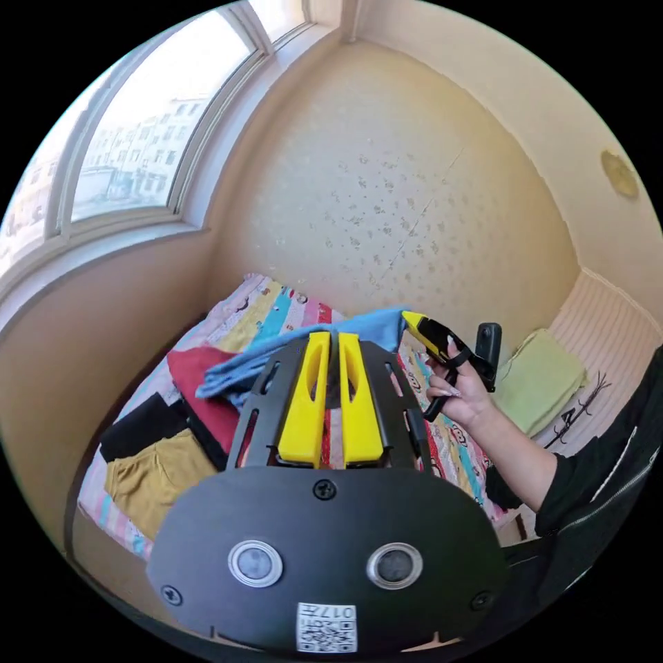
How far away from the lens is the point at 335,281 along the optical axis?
1791 mm

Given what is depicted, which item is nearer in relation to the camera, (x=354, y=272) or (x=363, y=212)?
(x=363, y=212)

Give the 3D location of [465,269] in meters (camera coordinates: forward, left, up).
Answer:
(1.704, -1.397, 0.715)

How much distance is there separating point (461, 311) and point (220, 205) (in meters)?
2.662

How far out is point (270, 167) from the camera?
1210 millimetres

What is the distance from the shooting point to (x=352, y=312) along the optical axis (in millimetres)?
1958

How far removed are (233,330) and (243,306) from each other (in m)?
0.273

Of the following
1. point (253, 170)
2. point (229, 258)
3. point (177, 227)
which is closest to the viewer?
point (177, 227)

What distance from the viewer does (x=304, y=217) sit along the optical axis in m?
1.470

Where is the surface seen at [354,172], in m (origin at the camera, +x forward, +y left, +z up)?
(1.262, -0.176, 1.365)

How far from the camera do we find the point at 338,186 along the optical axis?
4.373 ft

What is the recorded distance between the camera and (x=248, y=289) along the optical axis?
1387mm

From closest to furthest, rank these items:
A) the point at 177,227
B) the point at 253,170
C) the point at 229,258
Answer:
the point at 177,227, the point at 253,170, the point at 229,258

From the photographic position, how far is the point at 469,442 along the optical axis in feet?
4.146

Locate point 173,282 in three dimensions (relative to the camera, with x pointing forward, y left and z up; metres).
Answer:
(1.151, 1.216, 0.422)

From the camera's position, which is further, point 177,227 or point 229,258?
point 229,258

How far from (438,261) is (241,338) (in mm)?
1845

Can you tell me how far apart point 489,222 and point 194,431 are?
2.679 meters

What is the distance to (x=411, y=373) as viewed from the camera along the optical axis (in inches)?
67.92

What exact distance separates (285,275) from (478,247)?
200.0 centimetres

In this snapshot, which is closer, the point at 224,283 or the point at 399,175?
the point at 399,175

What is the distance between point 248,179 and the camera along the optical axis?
4.112 feet

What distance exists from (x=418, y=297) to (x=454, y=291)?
43.0 centimetres
